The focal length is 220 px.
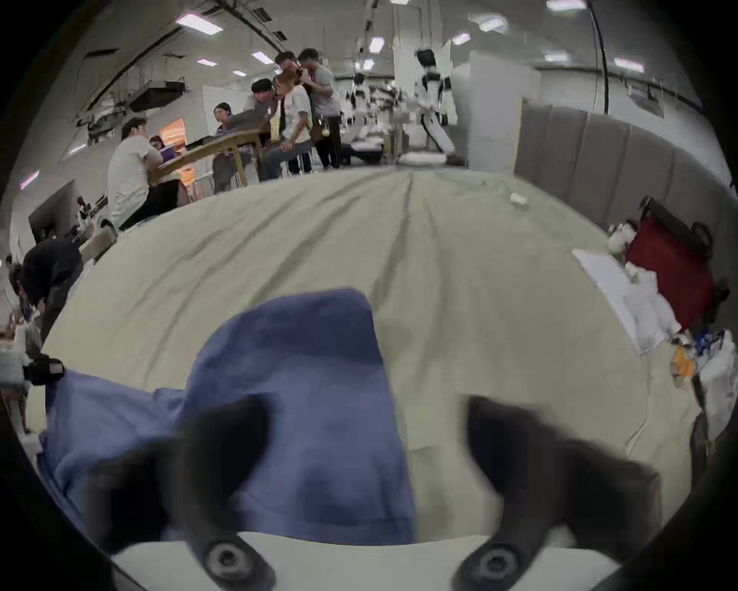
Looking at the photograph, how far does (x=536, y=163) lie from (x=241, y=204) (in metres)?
0.99

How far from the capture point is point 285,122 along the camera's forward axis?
1.59 meters

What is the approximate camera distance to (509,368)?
15.0 cm

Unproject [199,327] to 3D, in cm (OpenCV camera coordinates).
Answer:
(-18.7, 3.5, 19.2)

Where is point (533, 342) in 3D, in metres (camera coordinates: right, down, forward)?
(0.153, 0.044, 0.164)

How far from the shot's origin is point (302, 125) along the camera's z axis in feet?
4.93

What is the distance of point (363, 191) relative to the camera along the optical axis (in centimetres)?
47.0

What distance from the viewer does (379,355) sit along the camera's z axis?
0.544ft

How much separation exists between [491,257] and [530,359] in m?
0.16

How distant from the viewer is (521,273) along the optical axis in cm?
23.6

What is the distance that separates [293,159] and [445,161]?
1447 millimetres

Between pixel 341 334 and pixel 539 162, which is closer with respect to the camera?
pixel 341 334

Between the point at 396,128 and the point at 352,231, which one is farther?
the point at 396,128

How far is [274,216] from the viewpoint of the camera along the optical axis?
395mm

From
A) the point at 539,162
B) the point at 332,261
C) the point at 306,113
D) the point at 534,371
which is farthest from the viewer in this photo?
the point at 306,113

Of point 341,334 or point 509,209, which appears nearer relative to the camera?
point 341,334

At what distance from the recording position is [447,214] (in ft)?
1.19

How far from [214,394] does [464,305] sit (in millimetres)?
257

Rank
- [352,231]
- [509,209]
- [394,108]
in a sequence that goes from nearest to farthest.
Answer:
1. [352,231]
2. [509,209]
3. [394,108]

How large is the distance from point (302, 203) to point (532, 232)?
1.536 ft

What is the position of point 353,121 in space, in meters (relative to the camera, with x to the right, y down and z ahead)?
(-0.227, -2.594, 2.593)

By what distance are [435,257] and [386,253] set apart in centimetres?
6.1

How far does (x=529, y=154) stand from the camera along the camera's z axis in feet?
1.86
